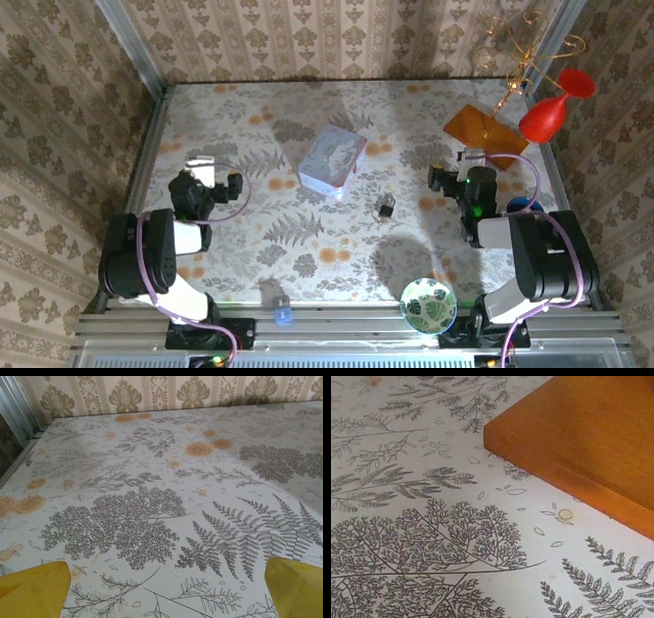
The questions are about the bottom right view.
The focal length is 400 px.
I need the depth offset of the spot at (x=411, y=467) relative to the spot at (x=396, y=599), please.
6.7 cm
distance from camera to the spot at (x=407, y=440)?
27.2 cm
Please determine how far apart the spot at (x=396, y=599) and the spot at (x=509, y=449) are.
11.5 cm
Give me the depth of the spot at (x=449, y=399).
30.5 cm
The spot at (x=509, y=449) — depth?
24.7 cm
please estimate depth for the spot at (x=478, y=386)
31.7 cm
Let me know the depth of the spot at (x=403, y=417).
29.1 cm
